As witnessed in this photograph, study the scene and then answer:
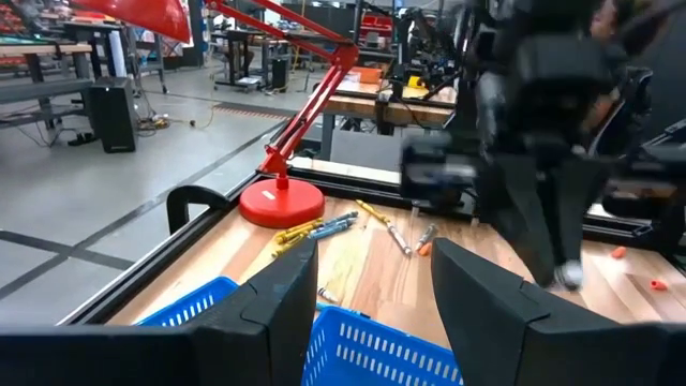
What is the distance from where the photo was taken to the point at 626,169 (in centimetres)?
22.7

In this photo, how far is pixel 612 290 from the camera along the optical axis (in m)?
0.48

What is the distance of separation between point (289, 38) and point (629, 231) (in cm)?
66.3

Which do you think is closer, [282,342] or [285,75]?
[282,342]

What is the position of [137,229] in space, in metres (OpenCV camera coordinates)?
(-1.212, 0.199, 2.015)

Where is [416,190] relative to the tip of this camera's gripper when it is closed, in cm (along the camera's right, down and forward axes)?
(4.5, -2.3, 16.0)

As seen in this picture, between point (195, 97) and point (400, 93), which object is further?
point (195, 97)

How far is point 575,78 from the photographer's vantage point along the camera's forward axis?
20.0cm

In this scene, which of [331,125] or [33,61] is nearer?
[331,125]

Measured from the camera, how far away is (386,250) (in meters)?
0.53

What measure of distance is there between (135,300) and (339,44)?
1.539 ft

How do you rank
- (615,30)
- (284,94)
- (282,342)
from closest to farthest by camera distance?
(282,342) < (615,30) < (284,94)

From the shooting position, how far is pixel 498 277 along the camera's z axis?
7.8 cm

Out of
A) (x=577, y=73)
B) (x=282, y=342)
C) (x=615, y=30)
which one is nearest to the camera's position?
(x=282, y=342)

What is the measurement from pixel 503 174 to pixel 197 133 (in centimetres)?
395.7

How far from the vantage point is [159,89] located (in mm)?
5042

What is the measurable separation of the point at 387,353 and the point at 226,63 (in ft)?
20.01

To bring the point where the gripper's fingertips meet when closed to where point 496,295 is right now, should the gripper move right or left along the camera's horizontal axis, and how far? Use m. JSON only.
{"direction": "right", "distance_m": 0.020}

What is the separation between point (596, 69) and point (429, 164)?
0.11 metres

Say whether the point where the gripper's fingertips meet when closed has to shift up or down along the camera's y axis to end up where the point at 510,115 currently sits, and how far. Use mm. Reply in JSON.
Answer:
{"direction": "up", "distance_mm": 74}

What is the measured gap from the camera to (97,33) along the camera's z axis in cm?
340.8

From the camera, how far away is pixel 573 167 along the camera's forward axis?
21.1 cm

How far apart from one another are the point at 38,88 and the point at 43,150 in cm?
53.3

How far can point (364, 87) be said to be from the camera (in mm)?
1928

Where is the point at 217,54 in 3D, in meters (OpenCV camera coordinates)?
(-2.059, -2.278, 5.549)

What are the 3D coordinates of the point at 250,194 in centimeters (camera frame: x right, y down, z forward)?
(-16.5, -0.2, 60.5)

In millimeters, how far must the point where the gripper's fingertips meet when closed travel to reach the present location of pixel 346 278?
365
